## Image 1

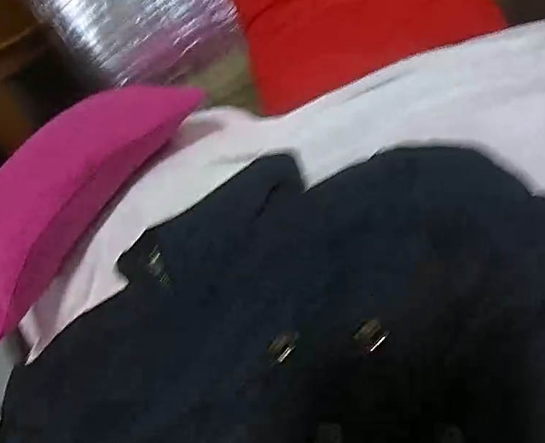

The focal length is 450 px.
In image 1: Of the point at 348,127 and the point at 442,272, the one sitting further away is the point at 348,127.
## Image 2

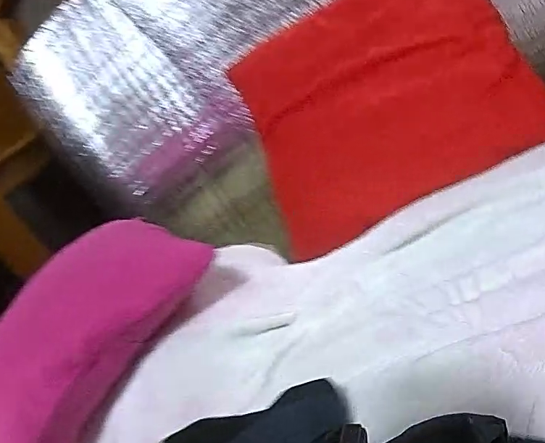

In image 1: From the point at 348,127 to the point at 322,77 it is 19.8 cm.
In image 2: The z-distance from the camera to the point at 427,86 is 51.8 cm.
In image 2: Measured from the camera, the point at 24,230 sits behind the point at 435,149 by 29.5 cm.
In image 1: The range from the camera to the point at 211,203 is 34.8 cm.
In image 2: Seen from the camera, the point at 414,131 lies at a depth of 51.2 cm.
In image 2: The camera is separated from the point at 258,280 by 50.1 cm.
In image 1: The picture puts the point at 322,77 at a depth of 62.5 cm.
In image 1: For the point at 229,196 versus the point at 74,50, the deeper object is the point at 74,50.
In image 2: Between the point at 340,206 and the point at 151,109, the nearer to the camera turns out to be the point at 340,206.
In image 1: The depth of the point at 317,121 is 52.3 cm.
